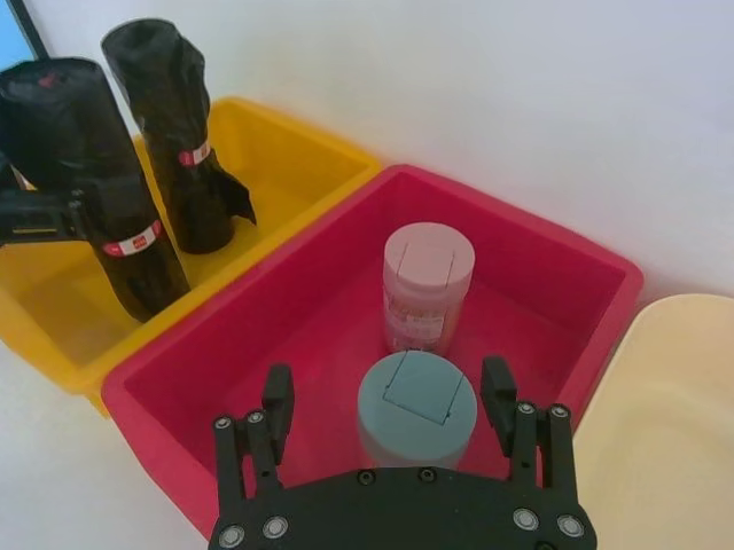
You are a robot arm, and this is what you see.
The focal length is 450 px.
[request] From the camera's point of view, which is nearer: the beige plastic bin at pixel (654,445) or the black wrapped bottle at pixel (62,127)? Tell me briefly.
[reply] The black wrapped bottle is closer to the camera.
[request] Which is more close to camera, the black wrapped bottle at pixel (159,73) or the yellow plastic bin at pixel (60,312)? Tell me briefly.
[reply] The nearer one is the black wrapped bottle.
